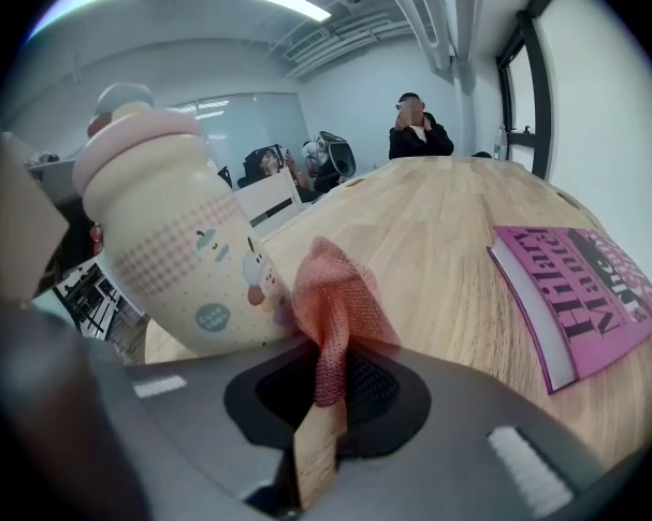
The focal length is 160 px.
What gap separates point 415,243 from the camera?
18.9 cm

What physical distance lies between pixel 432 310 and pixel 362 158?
12.202ft

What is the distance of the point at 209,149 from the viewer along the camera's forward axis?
1952 mm

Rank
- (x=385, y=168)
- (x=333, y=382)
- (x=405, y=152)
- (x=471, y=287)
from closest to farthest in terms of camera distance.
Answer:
(x=333, y=382) → (x=471, y=287) → (x=385, y=168) → (x=405, y=152)

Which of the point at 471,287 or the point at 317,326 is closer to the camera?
the point at 317,326

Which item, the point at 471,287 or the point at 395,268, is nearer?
the point at 471,287

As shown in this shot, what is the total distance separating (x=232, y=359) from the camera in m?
0.060

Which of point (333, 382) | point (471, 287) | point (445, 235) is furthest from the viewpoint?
point (445, 235)

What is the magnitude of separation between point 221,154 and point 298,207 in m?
2.665

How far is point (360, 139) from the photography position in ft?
9.108

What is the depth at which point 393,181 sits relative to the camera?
0.452 meters

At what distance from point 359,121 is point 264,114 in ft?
6.076

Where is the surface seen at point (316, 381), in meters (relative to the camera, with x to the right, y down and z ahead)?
(-0.006, 0.073, 0.085)

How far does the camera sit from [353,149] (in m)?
3.005

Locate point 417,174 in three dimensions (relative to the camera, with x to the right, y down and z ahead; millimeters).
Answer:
(310, -293, 465)

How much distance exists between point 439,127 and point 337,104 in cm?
270.2

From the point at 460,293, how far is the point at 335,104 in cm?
402.1

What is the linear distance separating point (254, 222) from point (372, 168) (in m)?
3.369

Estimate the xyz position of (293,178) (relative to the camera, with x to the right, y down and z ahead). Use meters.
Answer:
(-0.273, -0.678, 1.250)

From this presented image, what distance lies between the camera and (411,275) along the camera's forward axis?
0.496 ft

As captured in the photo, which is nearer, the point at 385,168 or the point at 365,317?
the point at 365,317

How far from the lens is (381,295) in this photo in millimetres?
144

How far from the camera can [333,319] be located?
91 mm
